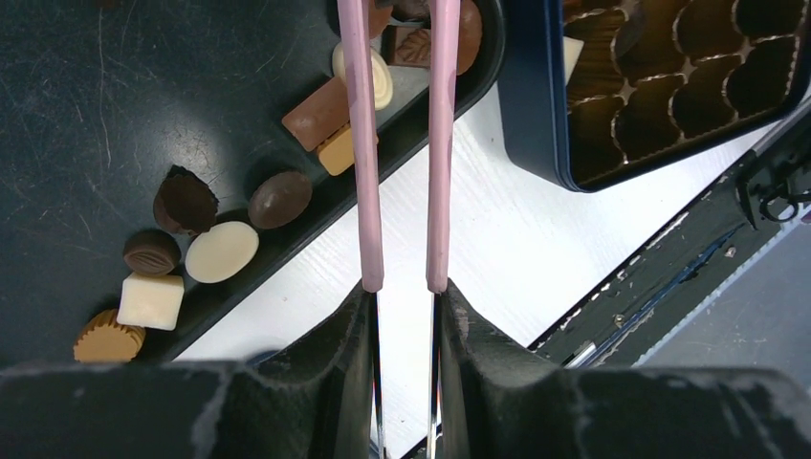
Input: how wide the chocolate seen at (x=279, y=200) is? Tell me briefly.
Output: That'd be about 23 mm.
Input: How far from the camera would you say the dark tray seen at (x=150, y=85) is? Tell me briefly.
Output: I'd say 190 mm.
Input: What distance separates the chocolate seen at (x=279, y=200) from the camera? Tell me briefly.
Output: Estimated at 212 mm.
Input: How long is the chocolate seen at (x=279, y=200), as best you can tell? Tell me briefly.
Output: Best guess, 37 mm.
